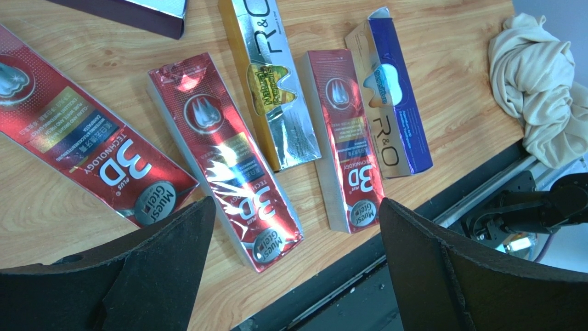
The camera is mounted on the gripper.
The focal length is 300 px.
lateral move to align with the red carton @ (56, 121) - 17.4 cm to the left
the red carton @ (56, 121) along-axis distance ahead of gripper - 7.9 cm
